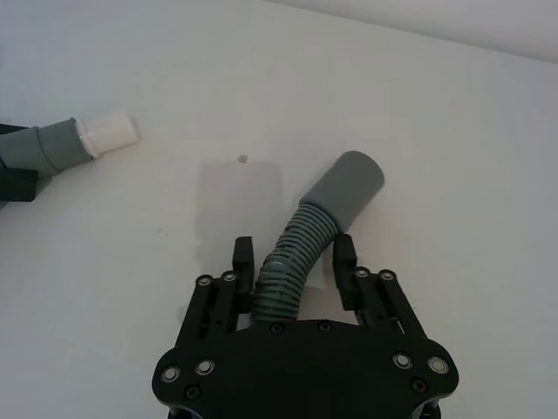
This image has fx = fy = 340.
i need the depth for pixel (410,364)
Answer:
Approximately 10 cm.
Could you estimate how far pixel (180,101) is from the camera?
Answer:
About 21 cm.
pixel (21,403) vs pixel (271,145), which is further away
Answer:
Farther: pixel (271,145)
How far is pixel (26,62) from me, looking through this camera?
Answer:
Maybe 23 cm.
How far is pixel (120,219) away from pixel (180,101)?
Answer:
About 8 cm apart.
